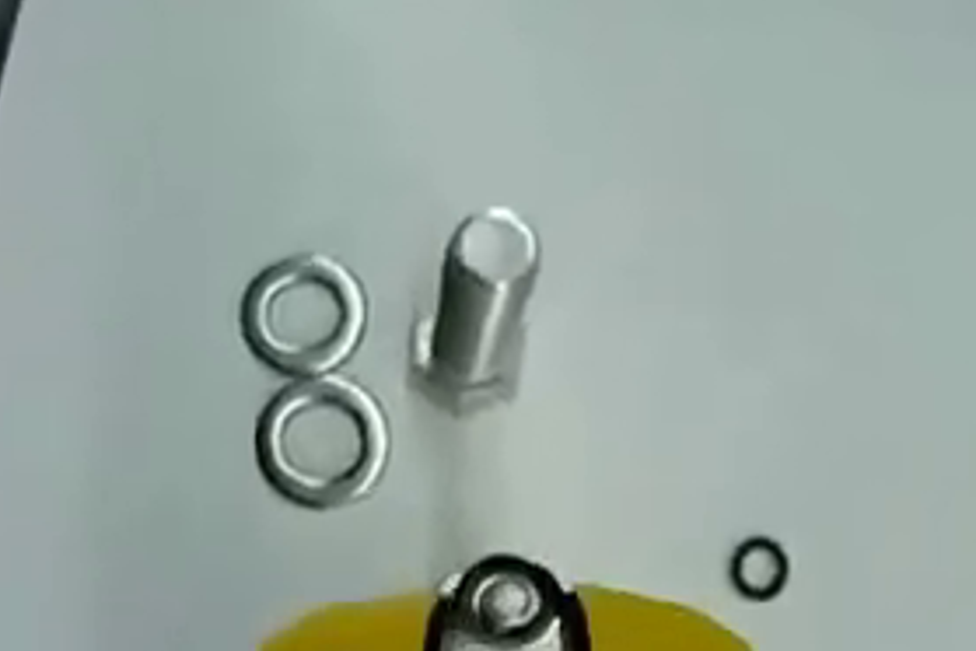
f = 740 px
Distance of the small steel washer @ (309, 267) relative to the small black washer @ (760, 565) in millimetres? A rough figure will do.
158mm
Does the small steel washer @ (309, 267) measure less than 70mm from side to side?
yes
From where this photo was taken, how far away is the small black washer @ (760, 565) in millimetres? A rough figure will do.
188mm
